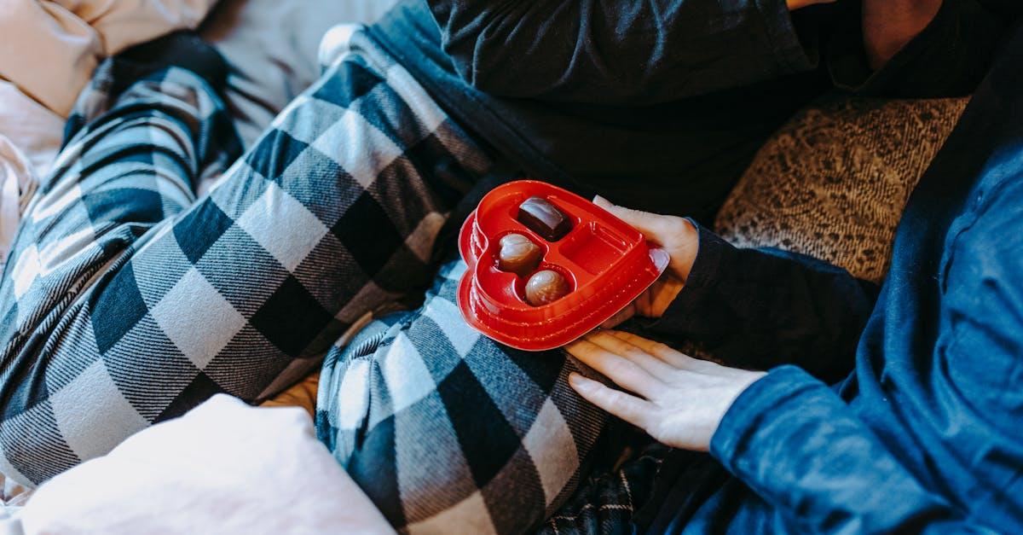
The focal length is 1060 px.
Would the red heart-shaped tray at (575, 256) be more than 100 cm from the camera in this shot? True or false? False
Would the surface at (382, 182) be more than 200 cm from the camera in this shot? True or false? False
Would the textured pillow at (838, 178) be more than 200 cm from the camera in this shot? True or false? False
Would the surface at (552, 28) be more than 200 cm from the camera in this shot? True or false? False
Would the surface at (588, 57) be more than 50 cm from the camera in this shot? True or false? True
need distance the textured pillow at (838, 178) to the red heart-shaped tray at (575, 256)
No need to be exact. 27 cm
Quick one: depth of the surface at (833, 125)? No need to be exact. 94 cm
